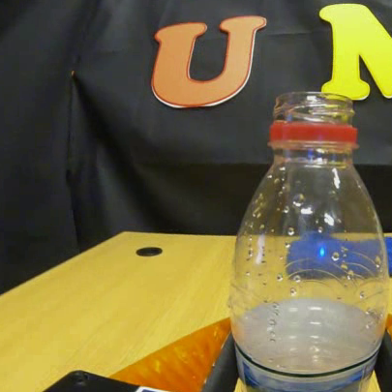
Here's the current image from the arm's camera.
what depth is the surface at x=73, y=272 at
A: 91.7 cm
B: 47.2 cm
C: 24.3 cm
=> B
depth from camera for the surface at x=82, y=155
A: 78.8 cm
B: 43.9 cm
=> A
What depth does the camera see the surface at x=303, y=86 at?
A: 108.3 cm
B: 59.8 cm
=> B
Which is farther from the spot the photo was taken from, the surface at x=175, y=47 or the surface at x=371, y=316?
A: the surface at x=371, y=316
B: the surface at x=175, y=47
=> B
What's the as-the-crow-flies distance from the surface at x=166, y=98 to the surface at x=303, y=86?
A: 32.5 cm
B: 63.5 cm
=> A
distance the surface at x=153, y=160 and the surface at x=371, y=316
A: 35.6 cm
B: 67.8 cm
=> B
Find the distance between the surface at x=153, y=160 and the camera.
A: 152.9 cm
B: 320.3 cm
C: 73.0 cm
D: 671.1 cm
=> C
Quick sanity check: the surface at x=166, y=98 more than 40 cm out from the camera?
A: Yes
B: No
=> A
